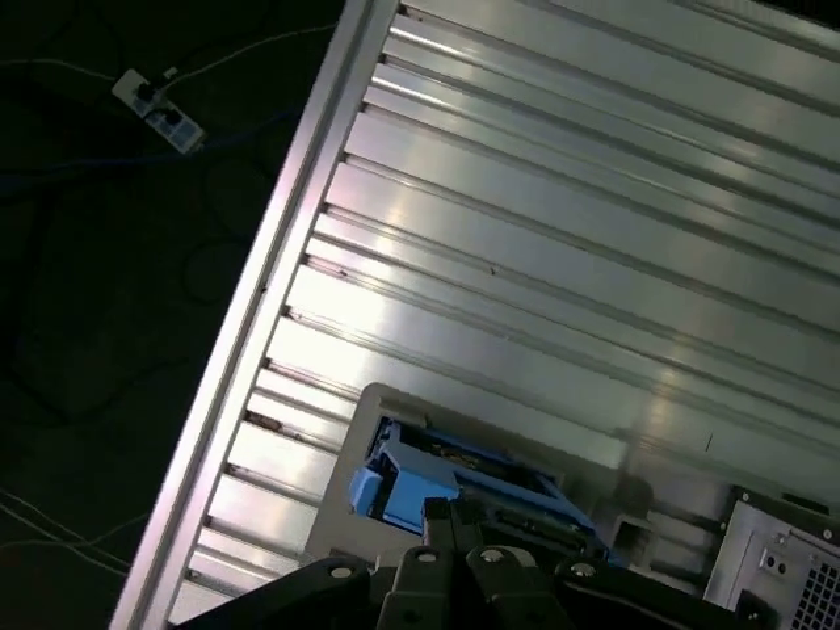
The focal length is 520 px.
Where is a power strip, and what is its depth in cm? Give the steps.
Position in the image: (158, 109)
Edges: (122, 76), (201, 145)
Apparent size = √((201 − 122)² + (145 − 76)²) = 105 px
Real size ≈ 24.5 cm
Distance from the camera = focal length × real size / apparent size = 520 × 24.5 / 105 = 121.3 cm
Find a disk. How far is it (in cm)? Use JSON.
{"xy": [452, 474], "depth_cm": 23.8}
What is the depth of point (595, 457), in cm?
36.9
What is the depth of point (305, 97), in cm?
121.2
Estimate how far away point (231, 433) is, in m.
0.368
